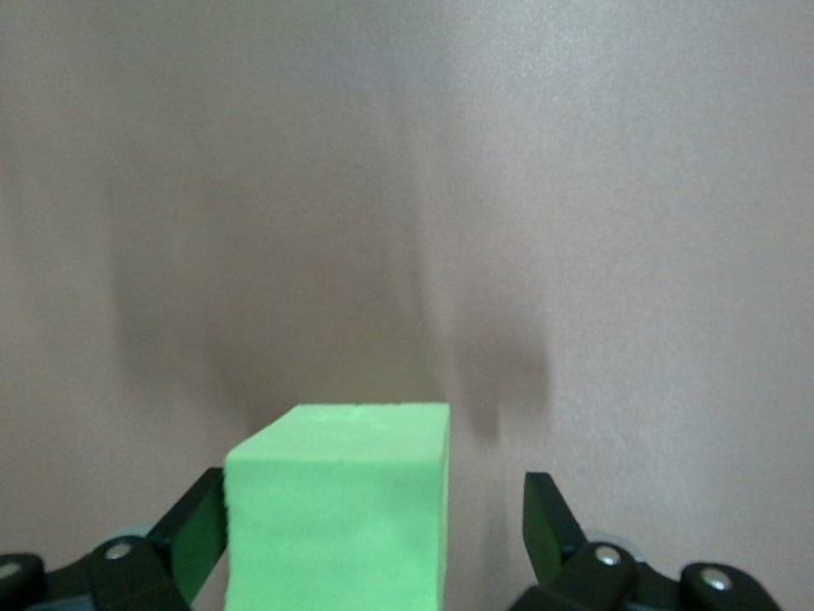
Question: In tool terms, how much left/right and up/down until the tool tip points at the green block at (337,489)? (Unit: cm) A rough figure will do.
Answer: 1 cm to the left, then 2 cm up

